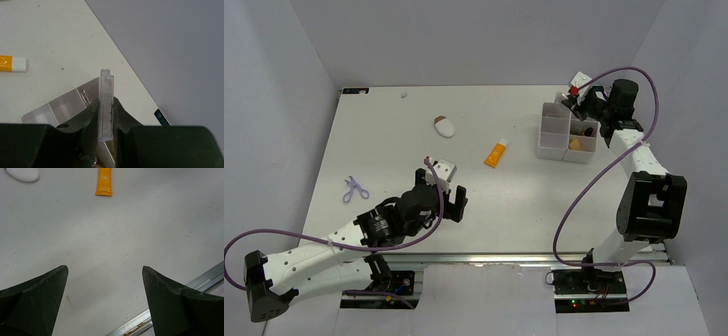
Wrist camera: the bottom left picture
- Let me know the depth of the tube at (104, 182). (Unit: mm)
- about 373 mm
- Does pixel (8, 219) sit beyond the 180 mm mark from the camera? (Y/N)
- Y
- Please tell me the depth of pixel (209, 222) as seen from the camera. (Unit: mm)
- about 381 mm
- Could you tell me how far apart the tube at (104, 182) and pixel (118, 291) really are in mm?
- about 291 mm
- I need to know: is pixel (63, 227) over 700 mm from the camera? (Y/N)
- N
